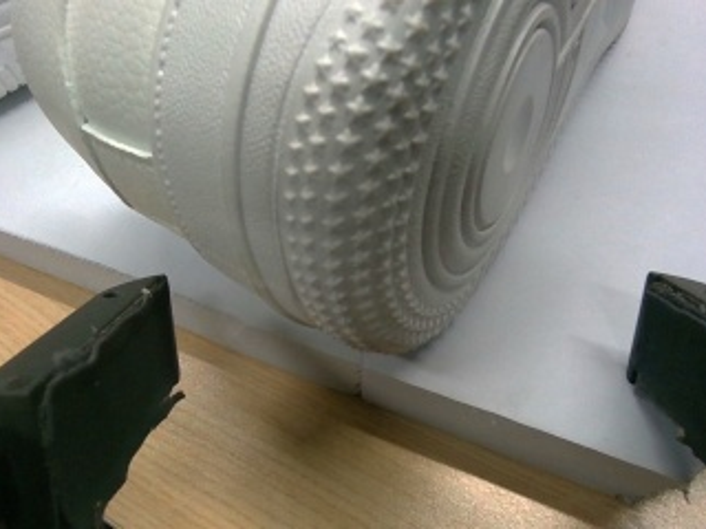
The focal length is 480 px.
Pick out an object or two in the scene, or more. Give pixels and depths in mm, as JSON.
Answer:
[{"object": "wooden table", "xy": [226, 452], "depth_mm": 114}]

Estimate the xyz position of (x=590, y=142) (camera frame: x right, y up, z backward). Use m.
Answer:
(0.073, 0.038, -0.146)

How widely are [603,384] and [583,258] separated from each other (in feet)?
0.11

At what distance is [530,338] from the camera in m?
0.10

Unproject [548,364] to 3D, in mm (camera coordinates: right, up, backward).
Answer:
(41, -21, -101)

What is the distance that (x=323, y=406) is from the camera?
11.9cm

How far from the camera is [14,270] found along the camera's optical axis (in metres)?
0.16

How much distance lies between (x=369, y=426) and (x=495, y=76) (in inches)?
3.29

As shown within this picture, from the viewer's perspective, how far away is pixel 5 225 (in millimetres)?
148

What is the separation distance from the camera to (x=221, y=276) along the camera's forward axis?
0.414 ft

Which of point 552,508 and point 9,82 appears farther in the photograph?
point 9,82

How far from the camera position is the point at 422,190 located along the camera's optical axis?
0.198ft

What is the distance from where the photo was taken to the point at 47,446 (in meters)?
0.06

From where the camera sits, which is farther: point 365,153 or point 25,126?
point 25,126

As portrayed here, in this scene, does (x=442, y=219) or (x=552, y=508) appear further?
(x=552, y=508)

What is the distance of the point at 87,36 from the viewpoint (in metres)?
0.07

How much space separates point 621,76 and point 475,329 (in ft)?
0.40

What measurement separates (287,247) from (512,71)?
1.57 inches
